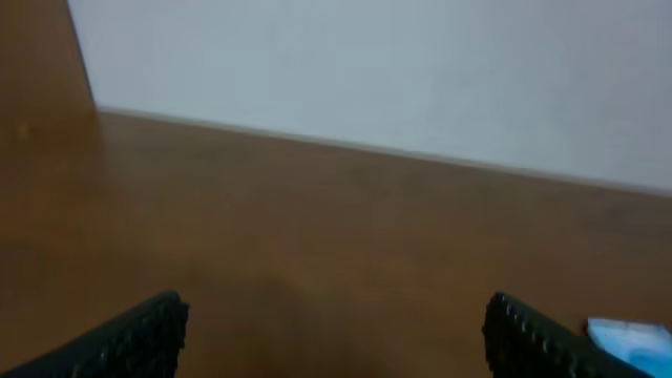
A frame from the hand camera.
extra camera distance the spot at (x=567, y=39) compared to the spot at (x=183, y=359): 0.250 m
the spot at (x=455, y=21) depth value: 0.508 m
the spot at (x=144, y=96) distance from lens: 0.636 m
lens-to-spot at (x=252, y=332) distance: 0.276 m
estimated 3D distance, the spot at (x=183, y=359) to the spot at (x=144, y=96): 0.549 m
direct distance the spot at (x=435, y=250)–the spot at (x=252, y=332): 0.221 m
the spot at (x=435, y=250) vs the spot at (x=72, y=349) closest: The spot at (x=72, y=349)
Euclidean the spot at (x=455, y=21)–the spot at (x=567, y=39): 0.167 m
